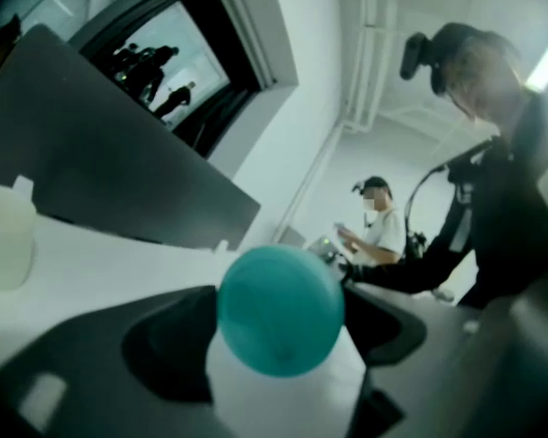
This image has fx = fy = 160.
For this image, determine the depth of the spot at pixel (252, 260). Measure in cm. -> 7.0 cm
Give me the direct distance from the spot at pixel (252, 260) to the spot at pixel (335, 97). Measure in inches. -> 77.7 in
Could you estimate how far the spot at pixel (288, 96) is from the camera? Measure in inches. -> 29.0 in
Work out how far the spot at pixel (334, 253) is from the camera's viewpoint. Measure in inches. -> 12.3 in
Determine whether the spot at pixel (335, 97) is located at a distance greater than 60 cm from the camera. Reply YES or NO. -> YES
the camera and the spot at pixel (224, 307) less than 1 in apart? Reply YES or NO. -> NO
